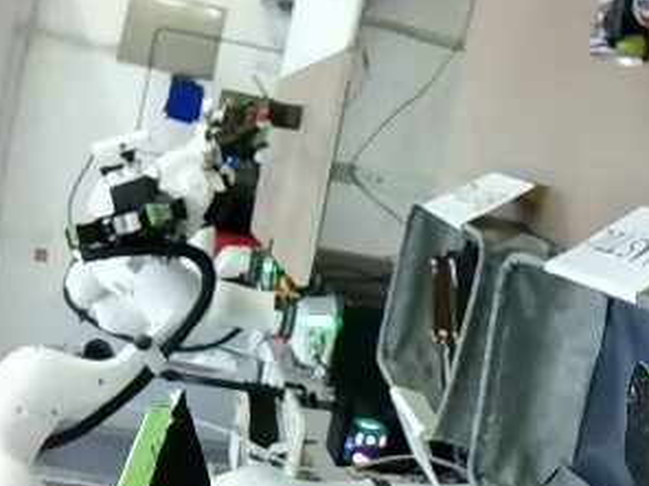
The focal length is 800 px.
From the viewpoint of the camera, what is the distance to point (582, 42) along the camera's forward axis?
780 millimetres

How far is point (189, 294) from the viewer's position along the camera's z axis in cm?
104.5

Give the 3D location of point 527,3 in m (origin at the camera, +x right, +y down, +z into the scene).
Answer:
(0.245, -0.293, 0.919)

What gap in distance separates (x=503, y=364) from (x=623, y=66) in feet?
0.983

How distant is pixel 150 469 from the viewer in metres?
0.119

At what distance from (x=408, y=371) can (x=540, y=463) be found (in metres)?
0.259

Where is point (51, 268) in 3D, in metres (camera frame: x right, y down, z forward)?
(-1.772, 0.169, 4.960)

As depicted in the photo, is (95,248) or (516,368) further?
(95,248)

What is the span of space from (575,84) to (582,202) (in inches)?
5.29

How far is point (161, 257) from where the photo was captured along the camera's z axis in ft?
3.370

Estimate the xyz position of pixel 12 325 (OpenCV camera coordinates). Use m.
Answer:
(-2.088, 0.552, 5.023)

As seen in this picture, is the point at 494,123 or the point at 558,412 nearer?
the point at 558,412

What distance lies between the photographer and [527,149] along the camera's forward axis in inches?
34.00

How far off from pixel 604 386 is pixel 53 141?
465.9cm

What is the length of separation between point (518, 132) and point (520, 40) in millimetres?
124

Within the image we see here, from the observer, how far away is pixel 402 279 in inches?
37.59

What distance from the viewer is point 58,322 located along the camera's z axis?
5059 mm

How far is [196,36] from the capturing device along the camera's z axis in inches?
186.80

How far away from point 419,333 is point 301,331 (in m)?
1.080

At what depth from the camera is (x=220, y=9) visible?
185.81 inches
